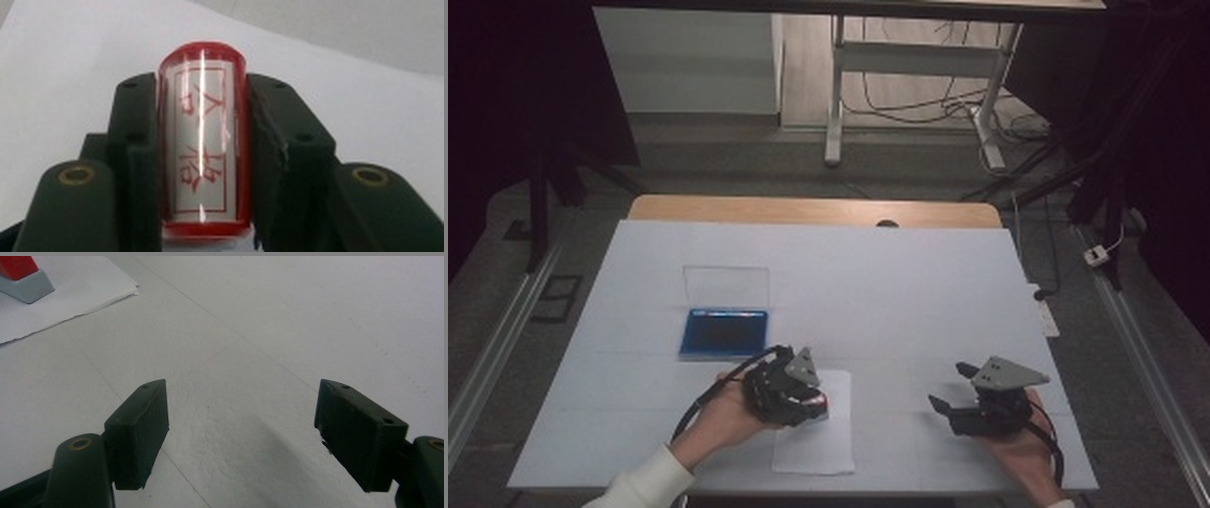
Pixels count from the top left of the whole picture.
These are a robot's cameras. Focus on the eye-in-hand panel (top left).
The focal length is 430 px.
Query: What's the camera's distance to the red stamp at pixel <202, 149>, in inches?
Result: 4.0 inches
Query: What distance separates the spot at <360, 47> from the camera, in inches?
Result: 6.1 inches
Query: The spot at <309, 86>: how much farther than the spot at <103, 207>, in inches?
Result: 3.1 inches
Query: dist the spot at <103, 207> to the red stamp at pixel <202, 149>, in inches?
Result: 1.5 inches
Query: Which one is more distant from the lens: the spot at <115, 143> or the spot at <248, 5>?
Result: the spot at <248, 5>
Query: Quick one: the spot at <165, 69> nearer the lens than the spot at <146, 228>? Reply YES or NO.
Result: NO
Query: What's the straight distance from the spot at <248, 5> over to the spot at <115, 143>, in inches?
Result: 3.5 inches
